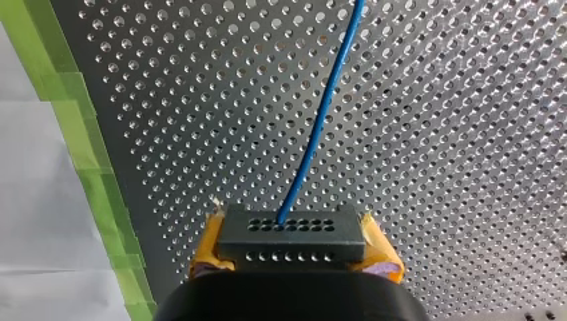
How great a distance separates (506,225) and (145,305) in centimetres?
48.7

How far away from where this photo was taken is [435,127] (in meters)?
0.425

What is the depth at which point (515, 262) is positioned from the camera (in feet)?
1.744

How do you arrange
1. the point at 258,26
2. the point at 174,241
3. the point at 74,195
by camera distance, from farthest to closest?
1. the point at 174,241
2. the point at 74,195
3. the point at 258,26

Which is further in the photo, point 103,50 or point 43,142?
point 43,142

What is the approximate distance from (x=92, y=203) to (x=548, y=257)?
1.891 ft

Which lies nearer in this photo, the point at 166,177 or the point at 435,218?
the point at 166,177

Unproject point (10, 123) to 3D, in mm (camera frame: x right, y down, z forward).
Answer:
(-285, -50, 417)

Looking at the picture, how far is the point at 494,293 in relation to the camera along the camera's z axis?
1.846 ft

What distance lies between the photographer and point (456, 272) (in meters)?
0.539

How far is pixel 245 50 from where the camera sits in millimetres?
379

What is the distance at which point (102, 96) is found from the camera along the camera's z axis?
0.401m

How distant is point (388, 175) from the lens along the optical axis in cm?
46.0

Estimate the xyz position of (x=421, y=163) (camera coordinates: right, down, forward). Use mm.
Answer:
(152, -9, 448)

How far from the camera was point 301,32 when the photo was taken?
0.371 meters

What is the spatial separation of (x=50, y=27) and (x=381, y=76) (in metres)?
0.311

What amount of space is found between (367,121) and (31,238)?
1.434 ft
